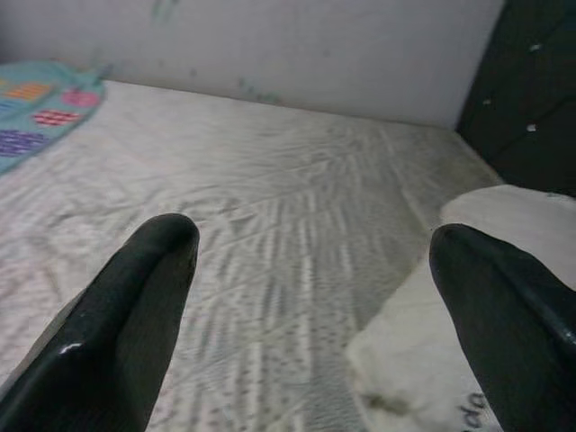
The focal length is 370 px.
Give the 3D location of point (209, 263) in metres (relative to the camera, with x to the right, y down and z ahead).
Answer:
(-0.135, 0.080, 0.594)

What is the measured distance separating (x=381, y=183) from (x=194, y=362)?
651 mm

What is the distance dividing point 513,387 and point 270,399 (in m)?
0.400

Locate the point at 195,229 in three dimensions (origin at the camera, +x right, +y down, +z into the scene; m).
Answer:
(-0.026, 0.004, 0.098)

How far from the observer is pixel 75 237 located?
1.985ft

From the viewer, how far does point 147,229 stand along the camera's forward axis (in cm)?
8.6

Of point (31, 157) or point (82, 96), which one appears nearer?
point (31, 157)

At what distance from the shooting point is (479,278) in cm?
7.9

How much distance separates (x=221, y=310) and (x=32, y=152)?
632 millimetres

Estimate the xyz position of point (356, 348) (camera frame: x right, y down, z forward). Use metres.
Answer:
(0.075, 0.160, 0.435)

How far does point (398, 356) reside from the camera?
39.8cm

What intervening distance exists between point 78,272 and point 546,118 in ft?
3.465

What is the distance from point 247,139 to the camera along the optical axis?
3.412 feet

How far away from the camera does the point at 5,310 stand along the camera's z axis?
18.57 inches

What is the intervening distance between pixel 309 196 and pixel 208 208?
0.227 metres

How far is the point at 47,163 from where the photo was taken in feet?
2.600

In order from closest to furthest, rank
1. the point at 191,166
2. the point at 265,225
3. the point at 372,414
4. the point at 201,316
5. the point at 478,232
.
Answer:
the point at 478,232, the point at 372,414, the point at 201,316, the point at 265,225, the point at 191,166

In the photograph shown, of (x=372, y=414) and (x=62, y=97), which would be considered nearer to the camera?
(x=372, y=414)

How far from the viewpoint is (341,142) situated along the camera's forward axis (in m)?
1.122

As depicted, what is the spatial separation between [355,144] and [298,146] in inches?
7.34

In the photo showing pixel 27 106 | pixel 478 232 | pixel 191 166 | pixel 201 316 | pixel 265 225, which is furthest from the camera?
pixel 27 106

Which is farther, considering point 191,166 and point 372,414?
point 191,166

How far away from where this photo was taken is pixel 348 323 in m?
0.533
